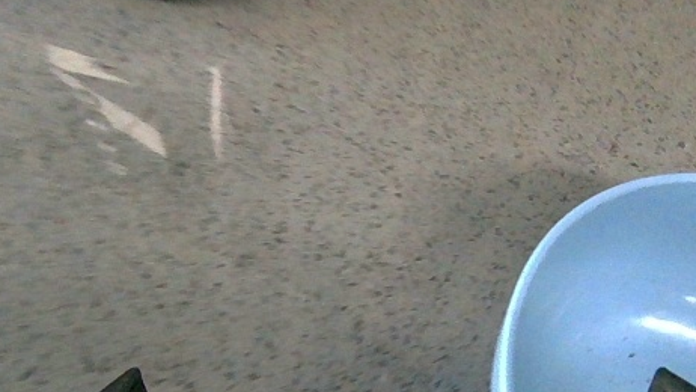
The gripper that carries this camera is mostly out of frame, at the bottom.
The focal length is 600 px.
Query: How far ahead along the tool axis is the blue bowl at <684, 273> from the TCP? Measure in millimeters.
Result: About 80mm
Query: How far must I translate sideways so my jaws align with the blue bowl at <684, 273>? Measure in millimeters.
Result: Right: 99mm
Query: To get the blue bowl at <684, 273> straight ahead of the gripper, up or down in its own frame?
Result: Down
